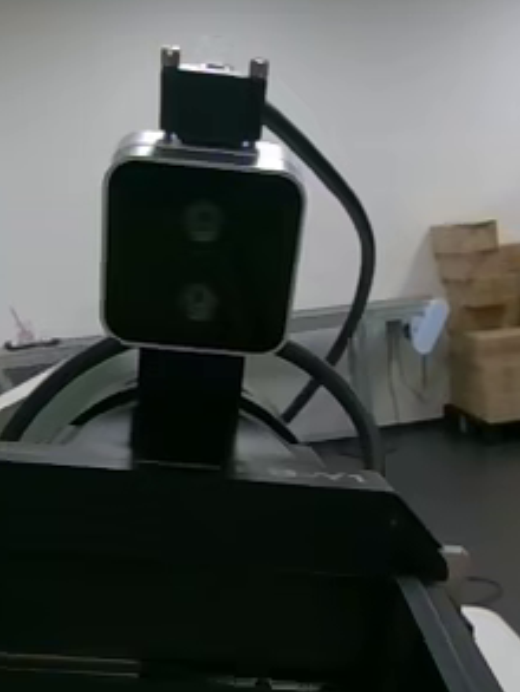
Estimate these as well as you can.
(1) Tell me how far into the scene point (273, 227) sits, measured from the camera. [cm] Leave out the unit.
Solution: 19
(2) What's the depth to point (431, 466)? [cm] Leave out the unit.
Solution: 468
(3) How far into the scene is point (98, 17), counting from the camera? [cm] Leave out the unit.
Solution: 490
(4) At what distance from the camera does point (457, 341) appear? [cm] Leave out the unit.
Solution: 509
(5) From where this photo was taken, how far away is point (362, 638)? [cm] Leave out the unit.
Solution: 19
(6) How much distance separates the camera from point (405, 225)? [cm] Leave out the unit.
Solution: 504
